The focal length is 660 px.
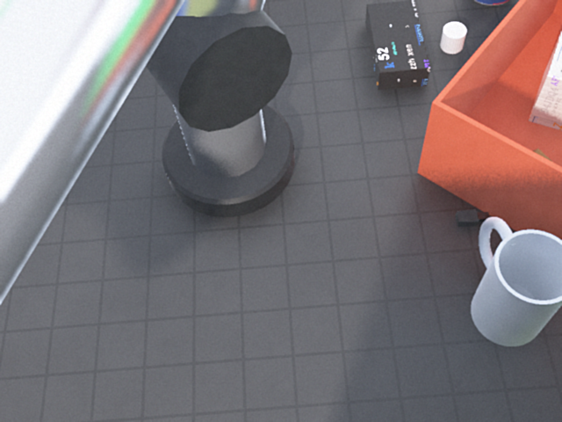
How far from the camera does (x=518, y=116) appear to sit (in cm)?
74.5

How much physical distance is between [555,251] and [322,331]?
224mm

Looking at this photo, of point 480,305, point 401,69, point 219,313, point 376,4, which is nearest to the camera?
point 480,305

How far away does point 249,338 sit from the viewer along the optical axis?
64.0 centimetres

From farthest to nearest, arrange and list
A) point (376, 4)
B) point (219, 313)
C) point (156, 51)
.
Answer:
1. point (376, 4)
2. point (219, 313)
3. point (156, 51)

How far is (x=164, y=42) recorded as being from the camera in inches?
20.64

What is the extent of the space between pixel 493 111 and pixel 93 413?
1.747ft

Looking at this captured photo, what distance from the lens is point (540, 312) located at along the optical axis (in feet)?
1.78

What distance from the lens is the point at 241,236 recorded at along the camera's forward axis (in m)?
0.70

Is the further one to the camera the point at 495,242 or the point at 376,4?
the point at 376,4

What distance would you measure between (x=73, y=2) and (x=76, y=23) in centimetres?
1.0

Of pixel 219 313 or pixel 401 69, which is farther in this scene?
pixel 401 69

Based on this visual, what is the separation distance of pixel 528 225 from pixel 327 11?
0.38 metres

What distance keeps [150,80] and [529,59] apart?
457mm

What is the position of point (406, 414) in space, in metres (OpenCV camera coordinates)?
(0.113, 0.183, 0.595)

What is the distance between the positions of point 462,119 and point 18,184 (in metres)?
0.42

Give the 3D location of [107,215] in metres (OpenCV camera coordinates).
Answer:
(-0.189, 0.005, 0.719)

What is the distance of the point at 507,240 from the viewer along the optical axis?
556 millimetres

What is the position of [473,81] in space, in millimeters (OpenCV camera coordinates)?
(199, -133, 680)

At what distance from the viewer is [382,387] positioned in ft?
2.00

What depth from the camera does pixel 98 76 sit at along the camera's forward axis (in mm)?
330

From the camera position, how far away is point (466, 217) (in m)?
0.68
